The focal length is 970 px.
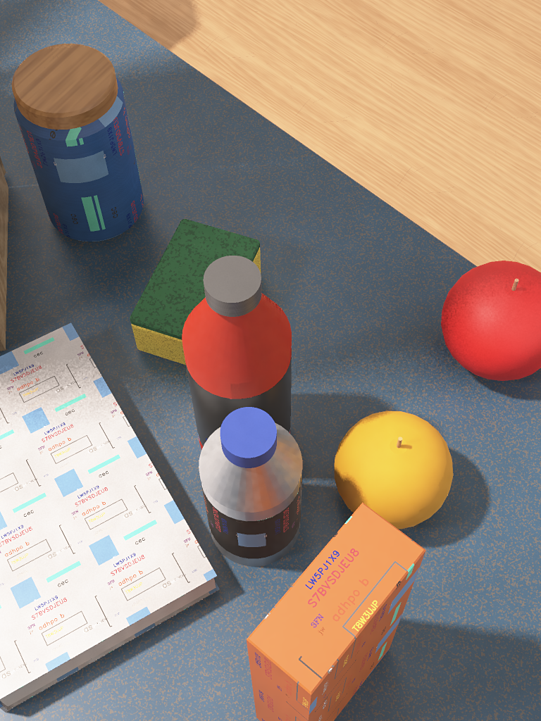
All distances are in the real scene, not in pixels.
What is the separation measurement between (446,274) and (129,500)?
291 millimetres

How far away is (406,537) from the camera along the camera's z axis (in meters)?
0.435

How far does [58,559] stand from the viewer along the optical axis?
1.926 feet

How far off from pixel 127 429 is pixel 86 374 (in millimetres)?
52

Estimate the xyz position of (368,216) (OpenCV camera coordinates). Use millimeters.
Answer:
(76, -112, 752)

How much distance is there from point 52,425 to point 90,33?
403mm

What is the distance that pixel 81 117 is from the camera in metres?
0.632

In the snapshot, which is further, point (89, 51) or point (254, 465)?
point (89, 51)

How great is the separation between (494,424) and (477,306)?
8.7 centimetres

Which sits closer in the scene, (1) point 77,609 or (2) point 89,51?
(1) point 77,609

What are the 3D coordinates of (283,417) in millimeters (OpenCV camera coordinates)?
(8, 35, 600)

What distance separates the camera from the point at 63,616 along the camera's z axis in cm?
56.9

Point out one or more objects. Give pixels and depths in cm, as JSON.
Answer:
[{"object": "bottle", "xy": [237, 348], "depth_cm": 52.1}, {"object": "box", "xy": [333, 622], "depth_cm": 41.6}]

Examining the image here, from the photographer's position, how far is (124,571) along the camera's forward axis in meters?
0.583

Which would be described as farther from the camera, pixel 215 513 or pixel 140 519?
pixel 140 519

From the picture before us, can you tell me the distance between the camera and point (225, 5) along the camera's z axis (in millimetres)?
2200

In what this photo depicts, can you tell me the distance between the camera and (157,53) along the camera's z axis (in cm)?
84.6

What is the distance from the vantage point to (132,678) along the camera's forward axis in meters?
0.578
